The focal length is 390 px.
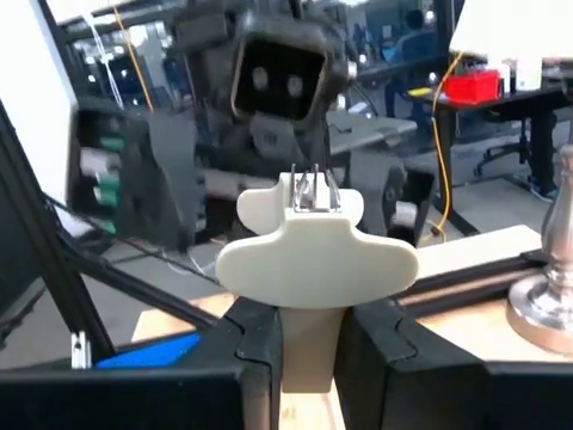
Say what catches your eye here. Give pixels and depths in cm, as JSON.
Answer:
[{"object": "cream staple remover", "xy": [313, 256], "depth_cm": 7.4}]

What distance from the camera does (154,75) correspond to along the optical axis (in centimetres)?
326.9

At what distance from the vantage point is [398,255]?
0.244 feet

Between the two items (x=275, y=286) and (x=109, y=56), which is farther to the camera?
(x=109, y=56)

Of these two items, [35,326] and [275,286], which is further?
[35,326]

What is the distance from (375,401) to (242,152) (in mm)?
162

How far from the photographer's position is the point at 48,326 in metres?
2.411

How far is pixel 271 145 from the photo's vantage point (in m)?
0.212

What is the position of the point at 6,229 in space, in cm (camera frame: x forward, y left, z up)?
(271.7, 205.2, -10.9)

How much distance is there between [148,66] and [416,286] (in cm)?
325.4

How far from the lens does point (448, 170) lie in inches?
99.43

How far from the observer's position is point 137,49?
3.178m

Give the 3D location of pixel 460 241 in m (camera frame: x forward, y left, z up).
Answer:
(0.767, -0.340, -0.053)

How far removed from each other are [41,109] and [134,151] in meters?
3.400

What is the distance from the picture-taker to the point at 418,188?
220 mm

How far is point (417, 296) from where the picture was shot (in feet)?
2.055

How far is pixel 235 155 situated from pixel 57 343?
256.7 centimetres
